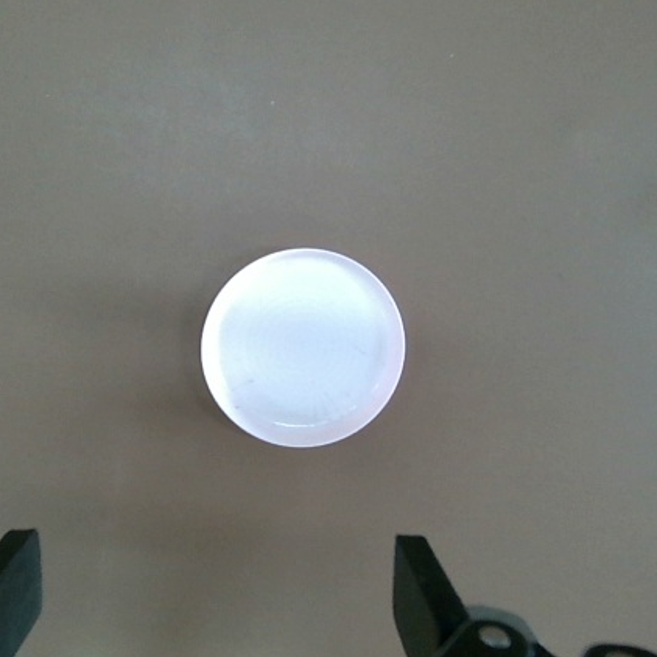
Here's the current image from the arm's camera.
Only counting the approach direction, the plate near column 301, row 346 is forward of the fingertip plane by 40 centimeters.
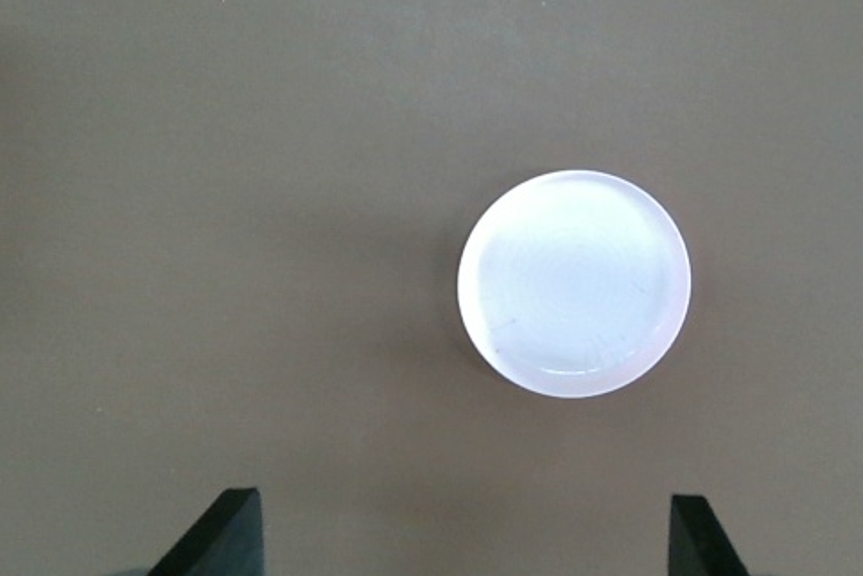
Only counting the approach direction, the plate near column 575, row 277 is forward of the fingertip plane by 41 centimeters.
